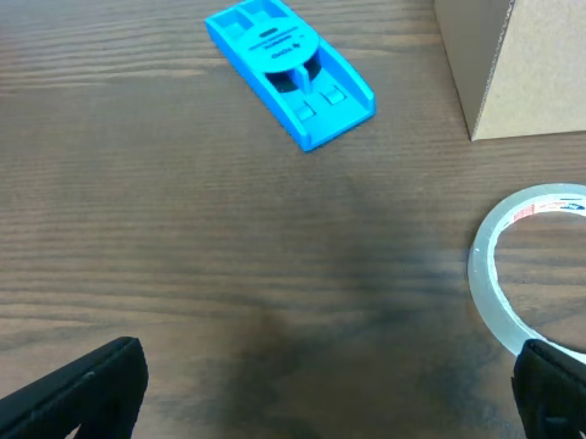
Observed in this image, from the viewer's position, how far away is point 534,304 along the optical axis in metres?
0.171

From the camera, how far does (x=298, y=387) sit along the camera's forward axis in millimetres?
173

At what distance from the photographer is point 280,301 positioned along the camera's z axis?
194mm

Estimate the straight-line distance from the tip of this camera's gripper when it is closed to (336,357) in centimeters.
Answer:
8.6

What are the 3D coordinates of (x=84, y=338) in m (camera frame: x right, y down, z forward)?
(-0.102, 0.059, 0.203)

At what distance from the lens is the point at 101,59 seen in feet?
1.056

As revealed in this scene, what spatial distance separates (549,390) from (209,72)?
0.281m

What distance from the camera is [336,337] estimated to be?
18.0 cm

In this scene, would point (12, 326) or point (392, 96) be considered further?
point (392, 96)

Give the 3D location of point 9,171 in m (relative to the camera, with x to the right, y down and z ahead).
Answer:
(-0.185, -0.032, 0.274)

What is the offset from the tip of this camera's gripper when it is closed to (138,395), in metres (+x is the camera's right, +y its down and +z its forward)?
(-0.046, 0.011, 0.009)

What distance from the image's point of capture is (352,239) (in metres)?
0.204

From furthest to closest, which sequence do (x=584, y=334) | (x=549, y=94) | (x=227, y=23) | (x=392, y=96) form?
(x=227, y=23) → (x=392, y=96) → (x=549, y=94) → (x=584, y=334)

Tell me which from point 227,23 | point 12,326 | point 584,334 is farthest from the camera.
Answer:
point 227,23

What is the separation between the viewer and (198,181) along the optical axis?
9.50 inches

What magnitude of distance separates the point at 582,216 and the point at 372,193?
106 millimetres

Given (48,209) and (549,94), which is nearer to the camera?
(549,94)

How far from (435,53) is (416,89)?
0.038m

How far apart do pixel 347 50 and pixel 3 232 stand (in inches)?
9.75

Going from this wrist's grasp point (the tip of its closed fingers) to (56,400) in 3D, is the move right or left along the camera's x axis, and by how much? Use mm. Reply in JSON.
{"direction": "left", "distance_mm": 48}

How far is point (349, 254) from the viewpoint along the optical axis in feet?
0.656

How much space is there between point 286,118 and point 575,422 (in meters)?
0.197

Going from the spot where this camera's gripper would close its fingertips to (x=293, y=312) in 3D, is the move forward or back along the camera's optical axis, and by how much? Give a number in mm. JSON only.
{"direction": "forward", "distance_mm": 95}

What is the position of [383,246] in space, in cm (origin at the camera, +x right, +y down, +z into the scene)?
(4.6, 1.4, 19.9)

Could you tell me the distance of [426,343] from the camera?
0.171 meters

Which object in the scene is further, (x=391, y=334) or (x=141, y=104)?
(x=141, y=104)
